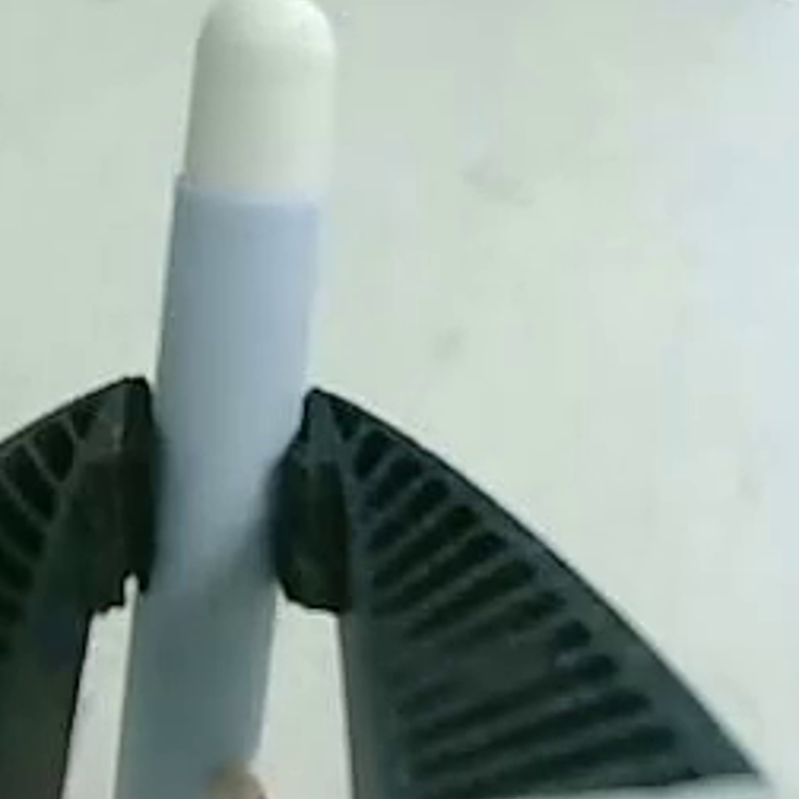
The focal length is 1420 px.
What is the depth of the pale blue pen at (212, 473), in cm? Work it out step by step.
True size: about 1.1 cm
Endpoints: (155, 467), (275, 480)
Apparent size = sqrt((275 - 155)^2 + (480 - 467)^2) = 121 px
Distance = focal length * true size / apparent size = 1420 * 1.1 / 121 = 12.9 cm
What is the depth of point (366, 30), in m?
0.400
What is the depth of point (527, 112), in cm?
38.8
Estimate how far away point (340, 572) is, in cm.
11.7
